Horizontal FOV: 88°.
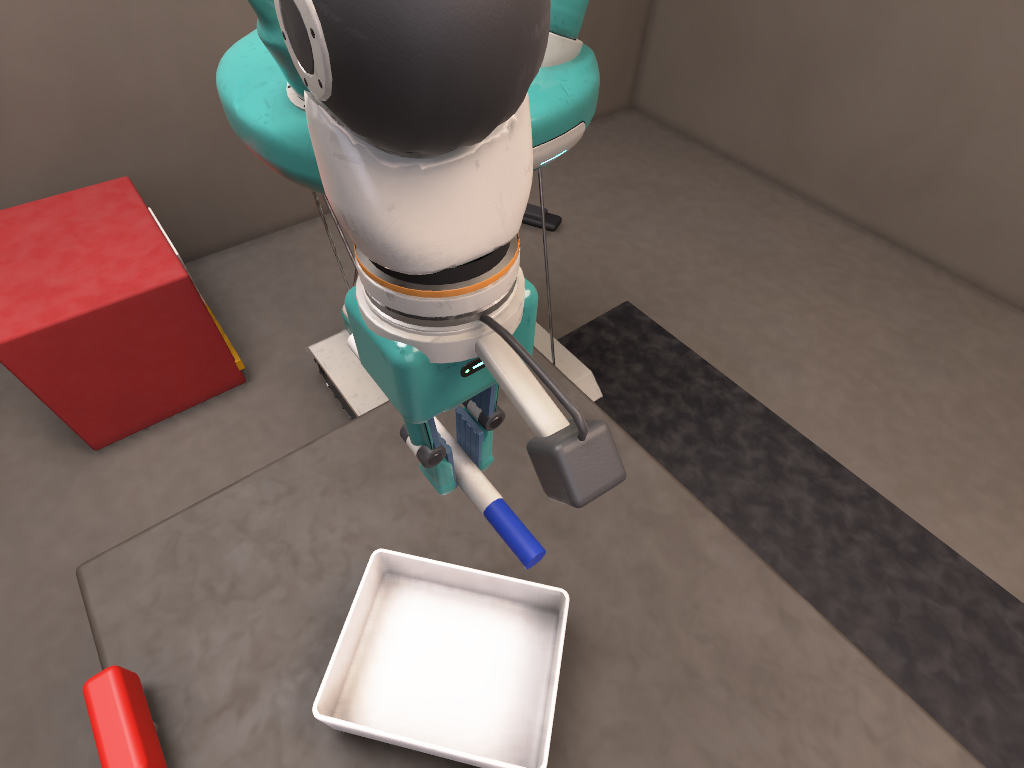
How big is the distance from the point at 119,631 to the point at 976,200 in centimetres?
230.3

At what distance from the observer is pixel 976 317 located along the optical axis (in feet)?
5.463

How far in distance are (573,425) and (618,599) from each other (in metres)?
0.452

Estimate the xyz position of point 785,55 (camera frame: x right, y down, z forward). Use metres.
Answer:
(0.972, -1.168, 1.893)

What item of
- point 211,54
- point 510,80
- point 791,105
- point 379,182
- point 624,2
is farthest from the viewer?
point 624,2

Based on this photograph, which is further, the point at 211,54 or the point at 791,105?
the point at 791,105

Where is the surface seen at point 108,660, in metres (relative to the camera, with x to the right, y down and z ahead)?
(-0.394, 0.270, 0.520)

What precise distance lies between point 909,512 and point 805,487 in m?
0.232

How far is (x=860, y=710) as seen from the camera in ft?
1.694

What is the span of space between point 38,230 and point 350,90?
1.493 m

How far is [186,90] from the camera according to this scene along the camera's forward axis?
1405mm

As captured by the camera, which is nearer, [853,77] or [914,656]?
[914,656]

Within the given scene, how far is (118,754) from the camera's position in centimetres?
42.5

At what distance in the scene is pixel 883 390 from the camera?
1.460 m

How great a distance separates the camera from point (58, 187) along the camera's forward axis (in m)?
1.367

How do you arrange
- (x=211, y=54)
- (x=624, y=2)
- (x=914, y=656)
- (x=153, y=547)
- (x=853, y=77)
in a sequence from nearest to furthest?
(x=153, y=547) → (x=914, y=656) → (x=211, y=54) → (x=853, y=77) → (x=624, y=2)

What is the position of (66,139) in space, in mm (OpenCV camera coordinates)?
(-1101, -604, 1316)

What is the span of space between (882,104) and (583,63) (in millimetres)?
1541

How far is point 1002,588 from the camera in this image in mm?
1118

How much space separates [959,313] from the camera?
5.493 ft

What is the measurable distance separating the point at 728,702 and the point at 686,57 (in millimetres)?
2404

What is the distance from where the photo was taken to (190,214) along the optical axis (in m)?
1.605
